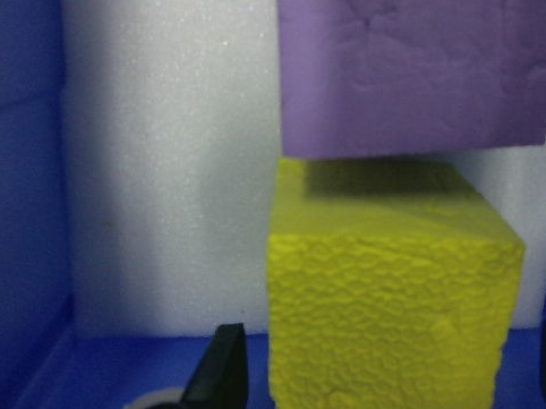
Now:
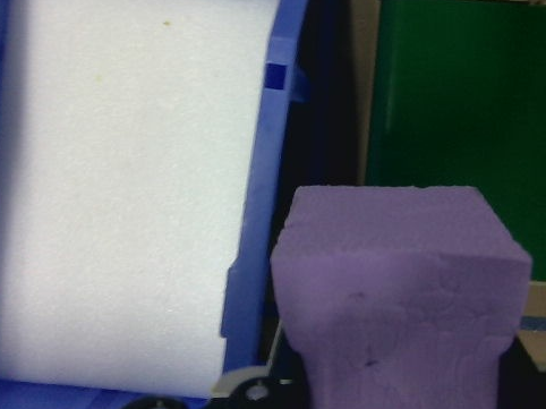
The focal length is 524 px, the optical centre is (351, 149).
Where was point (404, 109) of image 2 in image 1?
out of view
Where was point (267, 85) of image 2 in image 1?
out of view
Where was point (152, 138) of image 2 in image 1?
out of view
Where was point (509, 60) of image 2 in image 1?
out of view
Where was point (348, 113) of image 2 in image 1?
out of view
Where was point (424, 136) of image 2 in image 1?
out of view
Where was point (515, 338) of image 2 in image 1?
on the gripper
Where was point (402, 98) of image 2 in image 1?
out of view
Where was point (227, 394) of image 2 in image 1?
on the gripper
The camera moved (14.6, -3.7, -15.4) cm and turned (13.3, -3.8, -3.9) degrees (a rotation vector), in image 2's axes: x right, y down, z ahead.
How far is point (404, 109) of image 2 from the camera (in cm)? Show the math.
Same point in image 1: out of view, so can't triangulate
Depth ≈ 28.6 cm
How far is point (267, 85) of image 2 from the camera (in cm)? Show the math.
Same point in image 1: out of view, so can't triangulate
Depth ≈ 21.9 cm
